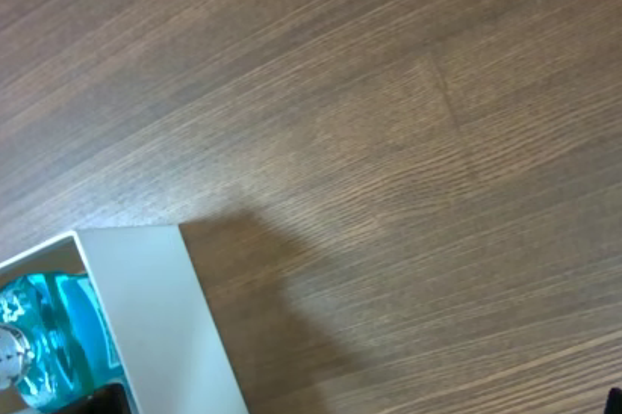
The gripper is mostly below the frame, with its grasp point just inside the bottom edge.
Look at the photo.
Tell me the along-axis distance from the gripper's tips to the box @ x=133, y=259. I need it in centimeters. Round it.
21 centimeters forward.
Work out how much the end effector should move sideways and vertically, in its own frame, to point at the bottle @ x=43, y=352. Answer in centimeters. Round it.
The in-plane displacement from the gripper axis to the bottle @ x=43, y=352 amounts to 18 centimeters to the left and 9 centimeters down.
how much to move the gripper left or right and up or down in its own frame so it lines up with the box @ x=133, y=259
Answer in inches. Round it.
In gripper coordinates, pointing the fingers straight at the box @ x=133, y=259 calls for a shift of 6 inches to the left and 3 inches down.
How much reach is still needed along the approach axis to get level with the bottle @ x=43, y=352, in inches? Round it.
About 5 inches, forward only.
